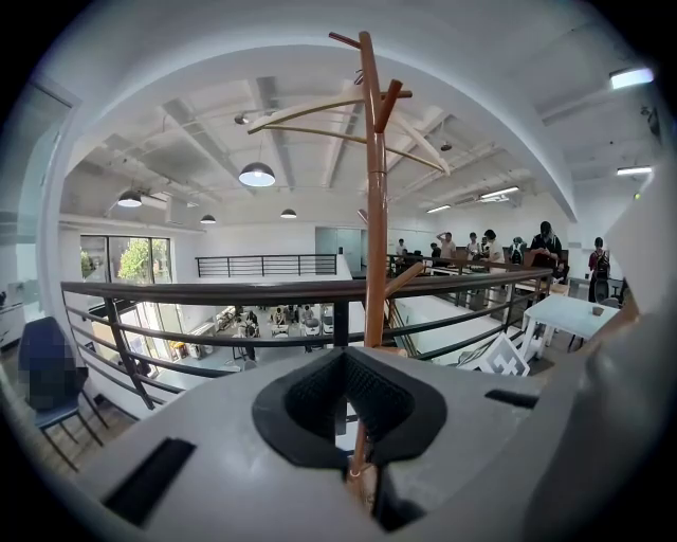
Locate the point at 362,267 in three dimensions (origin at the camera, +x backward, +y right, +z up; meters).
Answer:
(-6.994, 0.977, 0.130)

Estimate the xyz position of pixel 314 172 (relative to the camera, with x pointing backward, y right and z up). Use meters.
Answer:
(-4.651, -0.818, 3.168)

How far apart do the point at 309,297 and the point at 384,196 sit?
429 mm

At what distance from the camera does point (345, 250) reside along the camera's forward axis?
22.129ft

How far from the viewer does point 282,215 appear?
5.200 m

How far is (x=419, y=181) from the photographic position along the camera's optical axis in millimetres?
4518

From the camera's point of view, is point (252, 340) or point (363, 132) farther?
point (363, 132)

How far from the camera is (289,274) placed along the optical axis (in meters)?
6.303

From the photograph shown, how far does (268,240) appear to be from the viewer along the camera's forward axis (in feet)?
19.327

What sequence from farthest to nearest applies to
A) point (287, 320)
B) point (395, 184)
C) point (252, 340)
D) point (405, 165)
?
1. point (287, 320)
2. point (395, 184)
3. point (405, 165)
4. point (252, 340)

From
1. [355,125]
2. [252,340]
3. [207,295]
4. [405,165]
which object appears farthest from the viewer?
[405,165]

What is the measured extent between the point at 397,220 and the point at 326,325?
487.7 centimetres

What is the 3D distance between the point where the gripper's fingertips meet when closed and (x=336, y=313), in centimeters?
50.9

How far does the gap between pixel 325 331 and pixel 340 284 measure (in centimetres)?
573.7

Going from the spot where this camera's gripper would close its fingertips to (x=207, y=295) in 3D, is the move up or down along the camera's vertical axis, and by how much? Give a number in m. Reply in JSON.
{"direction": "down", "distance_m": 0.045}

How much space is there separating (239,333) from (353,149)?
276.92 inches

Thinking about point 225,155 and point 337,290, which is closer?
point 337,290

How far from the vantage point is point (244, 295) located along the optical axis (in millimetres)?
534

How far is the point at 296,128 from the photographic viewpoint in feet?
0.849

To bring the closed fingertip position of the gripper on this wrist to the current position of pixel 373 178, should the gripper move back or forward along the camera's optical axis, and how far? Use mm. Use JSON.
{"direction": "forward", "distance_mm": 129}

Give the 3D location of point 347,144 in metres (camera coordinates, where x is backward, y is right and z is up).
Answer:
(-3.487, 0.189, 3.232)

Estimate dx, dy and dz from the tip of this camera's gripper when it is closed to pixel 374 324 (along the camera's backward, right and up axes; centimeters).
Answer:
(-15.8, 5.3, -4.1)

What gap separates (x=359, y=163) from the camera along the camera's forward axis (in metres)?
4.301

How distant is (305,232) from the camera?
6.144m

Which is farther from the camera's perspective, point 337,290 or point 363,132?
point 363,132

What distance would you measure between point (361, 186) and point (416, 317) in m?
5.009

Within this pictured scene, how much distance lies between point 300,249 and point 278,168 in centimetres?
304.7
